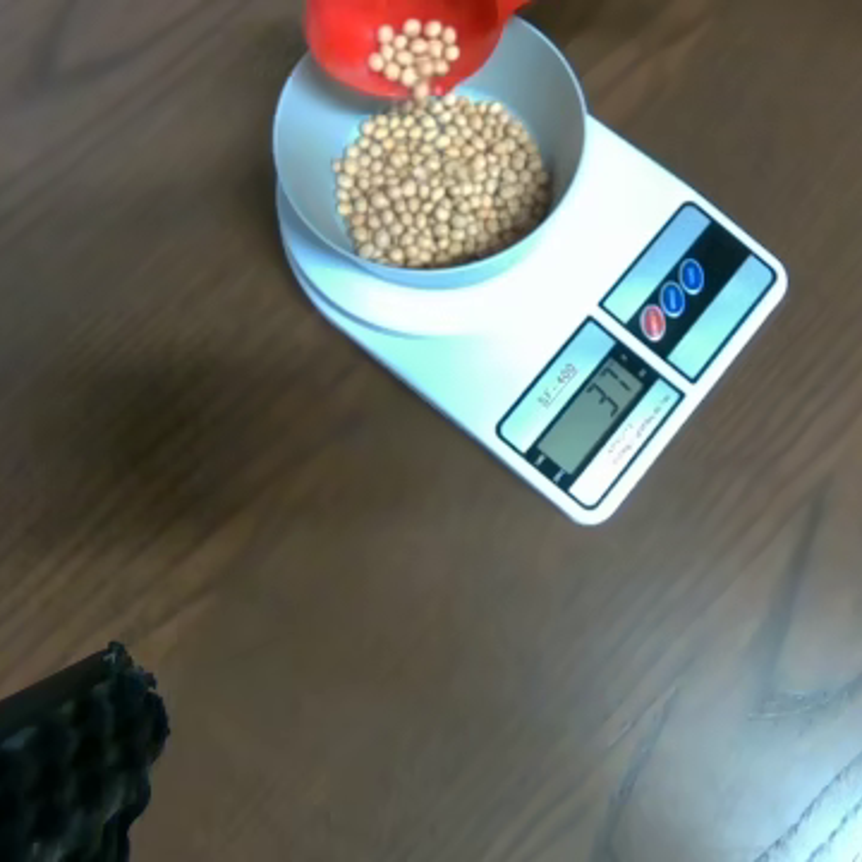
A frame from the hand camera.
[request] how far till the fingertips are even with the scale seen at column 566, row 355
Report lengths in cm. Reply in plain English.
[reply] Projected onto the approach axis, the distance from the fingertips to the scale comes to 25.1 centimeters.
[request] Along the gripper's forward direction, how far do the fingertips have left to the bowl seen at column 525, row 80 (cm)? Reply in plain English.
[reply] Projected onto the approach axis, the distance from the fingertips to the bowl seen at column 525, row 80 comes to 28.6 centimeters.
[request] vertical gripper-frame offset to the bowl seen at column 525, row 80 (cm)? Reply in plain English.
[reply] On the wrist cam picture, the bowl seen at column 525, row 80 is away from where the fingers aim, vertically, by 6.1 centimeters up.
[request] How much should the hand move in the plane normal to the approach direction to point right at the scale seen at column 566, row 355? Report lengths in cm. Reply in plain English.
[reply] To center the scale seen at column 566, row 355 on the tool axis, the gripper moves 1.8 centimeters to the right and 4.9 centimeters down.
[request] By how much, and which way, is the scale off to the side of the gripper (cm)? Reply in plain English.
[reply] The left/right displacement of the scale relative to the tool tip is 1.8 centimeters to the right.
